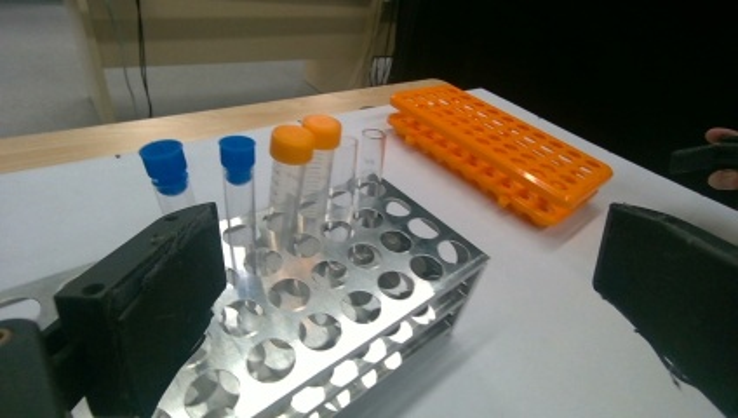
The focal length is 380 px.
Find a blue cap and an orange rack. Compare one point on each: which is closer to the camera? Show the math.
Blue cap: pixel (237, 143), depth ≈ 16.9 cm
Orange rack: pixel (538, 176), depth ≈ 36.4 cm
Comparison: 16.9 < 36.4
Answer: blue cap
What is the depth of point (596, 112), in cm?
107.0
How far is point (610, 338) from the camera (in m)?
0.284
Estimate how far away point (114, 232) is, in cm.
27.7
